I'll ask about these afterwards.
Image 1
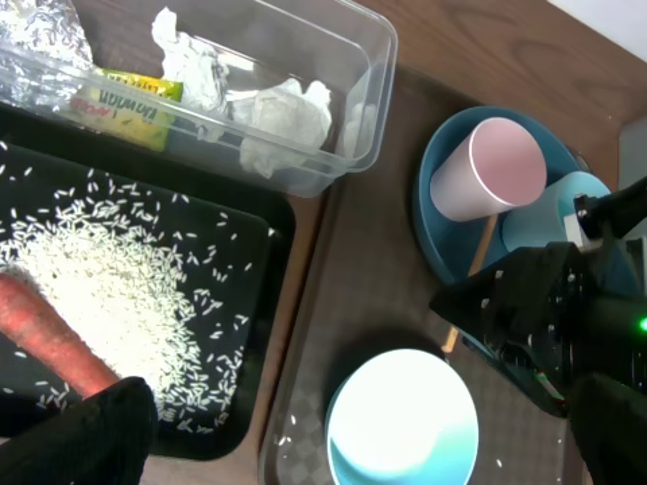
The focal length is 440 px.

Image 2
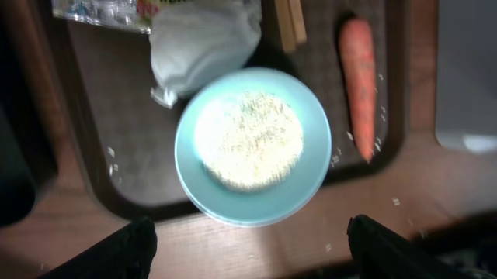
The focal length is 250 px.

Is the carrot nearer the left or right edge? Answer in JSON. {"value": "right"}
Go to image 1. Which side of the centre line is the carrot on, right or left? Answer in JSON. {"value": "left"}
